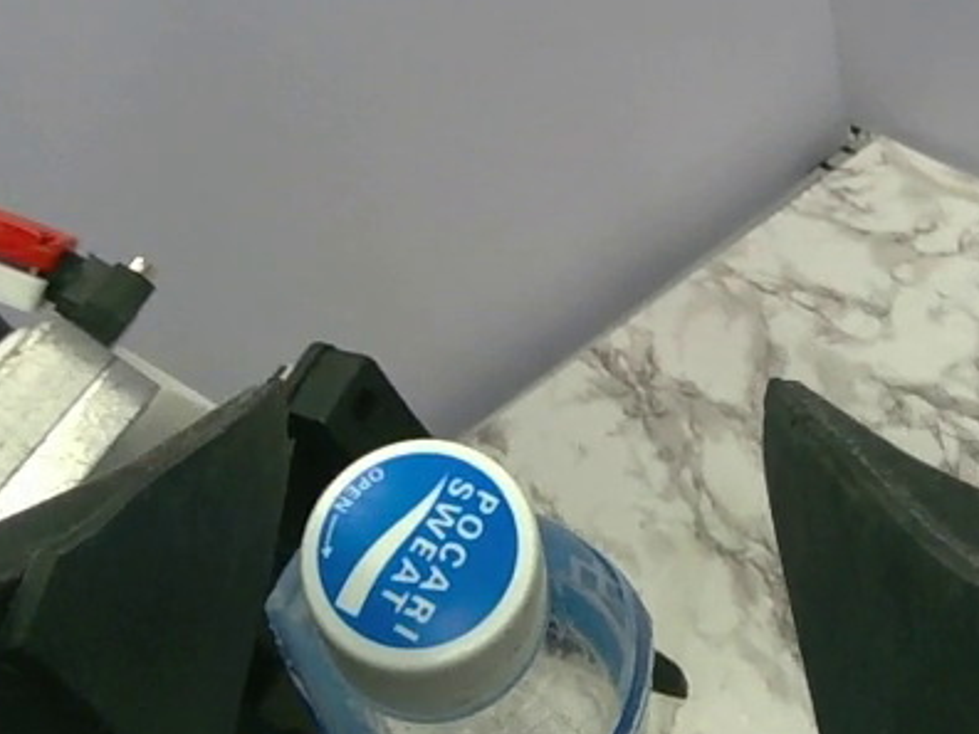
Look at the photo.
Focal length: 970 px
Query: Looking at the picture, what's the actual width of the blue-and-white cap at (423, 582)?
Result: Approximately 28 millimeters.
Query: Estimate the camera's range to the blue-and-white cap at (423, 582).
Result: Maybe 114 millimeters.
